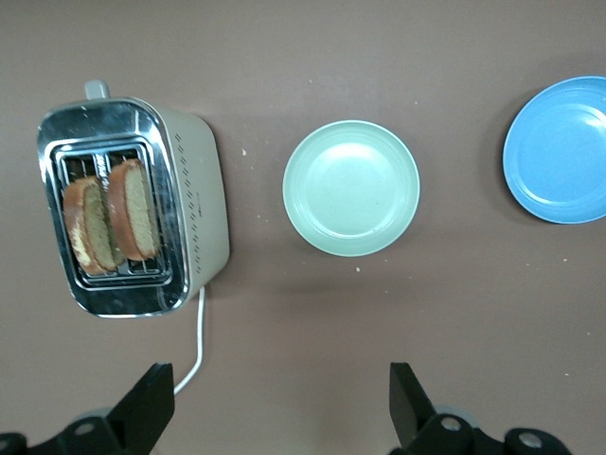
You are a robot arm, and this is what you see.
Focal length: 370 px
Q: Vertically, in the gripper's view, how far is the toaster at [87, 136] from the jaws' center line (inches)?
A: In tool coordinates, the vertical delta from the gripper's pointing axis to the toaster is 5.7 inches up.
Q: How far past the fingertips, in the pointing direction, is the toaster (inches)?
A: Along where the gripper points, the separation between its tips and the toaster is 9.5 inches.
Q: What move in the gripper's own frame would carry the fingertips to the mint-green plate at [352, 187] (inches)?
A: Your fingertips get to the mint-green plate if you move the hand 3.1 inches right, 3.7 inches up and 15.7 inches forward.
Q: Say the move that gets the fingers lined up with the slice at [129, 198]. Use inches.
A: The lateral and vertical move bringing the gripper in line with the slice at [129, 198] is 6.6 inches left and 3.0 inches up.
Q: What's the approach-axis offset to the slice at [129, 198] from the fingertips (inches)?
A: Along the gripper's pointing direction, the slice at [129, 198] lies ahead of the fingertips by 8.3 inches.
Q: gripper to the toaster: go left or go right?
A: Aligning the TCP with the toaster requires a shift to the left.
